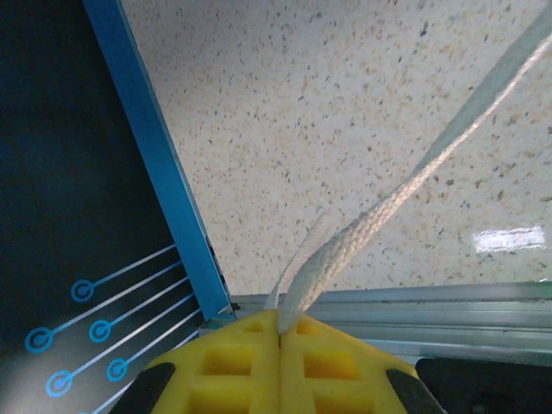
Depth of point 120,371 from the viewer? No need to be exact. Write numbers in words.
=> eleven inches
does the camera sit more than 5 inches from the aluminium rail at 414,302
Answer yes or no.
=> yes
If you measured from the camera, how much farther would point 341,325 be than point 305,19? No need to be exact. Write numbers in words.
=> two inches
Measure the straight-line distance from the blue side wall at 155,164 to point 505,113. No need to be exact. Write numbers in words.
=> eleven inches
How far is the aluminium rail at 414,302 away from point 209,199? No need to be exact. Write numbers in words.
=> seven inches
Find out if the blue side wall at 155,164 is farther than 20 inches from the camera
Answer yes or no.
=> no
